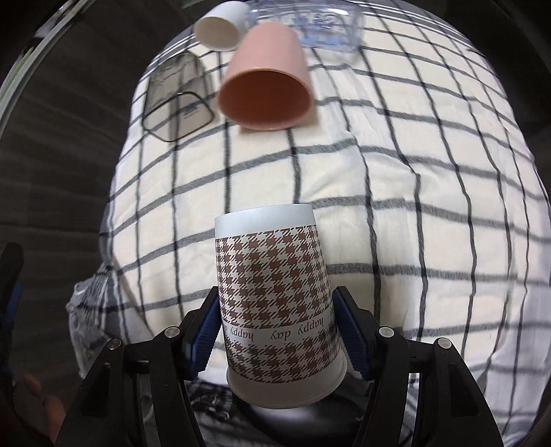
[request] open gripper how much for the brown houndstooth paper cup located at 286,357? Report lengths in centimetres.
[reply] 5.2
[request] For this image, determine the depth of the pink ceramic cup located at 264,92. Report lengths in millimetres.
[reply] 152
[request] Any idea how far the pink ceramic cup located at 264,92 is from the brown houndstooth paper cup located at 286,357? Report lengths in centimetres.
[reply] 19.1
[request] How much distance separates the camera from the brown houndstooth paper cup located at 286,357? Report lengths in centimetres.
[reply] 8.0
